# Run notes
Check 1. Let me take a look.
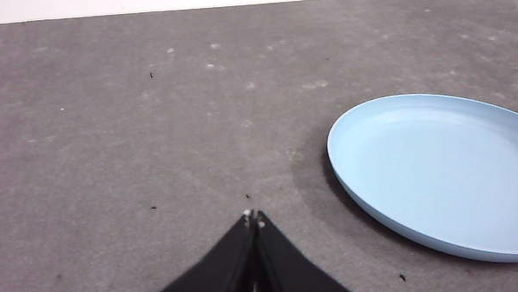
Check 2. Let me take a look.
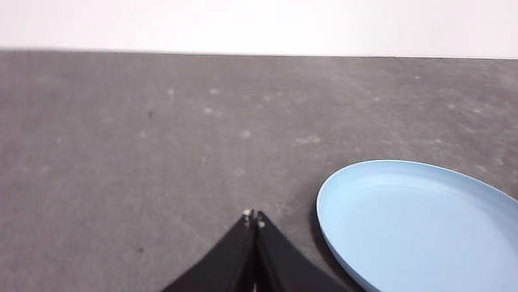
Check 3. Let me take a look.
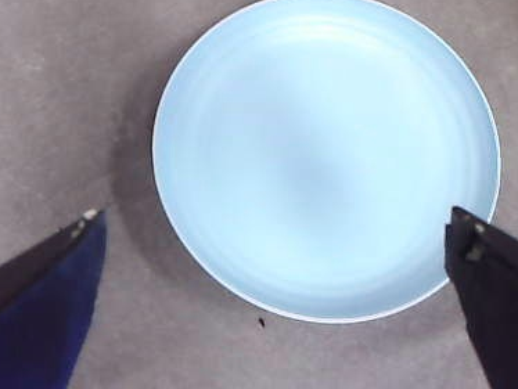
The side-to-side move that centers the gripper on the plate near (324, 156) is 29 mm right.
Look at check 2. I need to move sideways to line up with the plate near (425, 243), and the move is 145 mm right.
